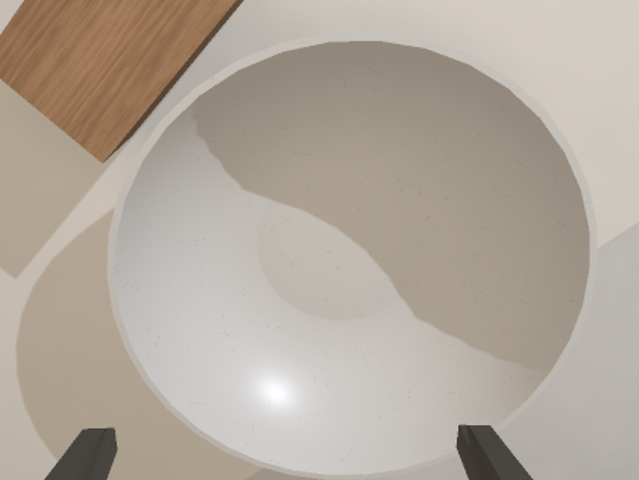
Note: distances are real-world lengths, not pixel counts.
> distance from the point at (501, 319) to the point at (41, 426)?
It comes to 0.247 m.
> Say the depth of the block at pixel (120, 23).
Somewhere near 0.230 m.
> Distance from the point at (261, 363) to the block at pixel (120, 23)?
Around 0.165 m.
> For the log: distance between the point at (325, 441) and the point at (310, 457)?
Straight line: 0.012 m.
> Guess how far the point at (310, 457) is from the lens.
Somewhere near 0.301 m.
> how far away is the point at (325, 441) from the camera in this shot
I'd estimate 0.308 m.
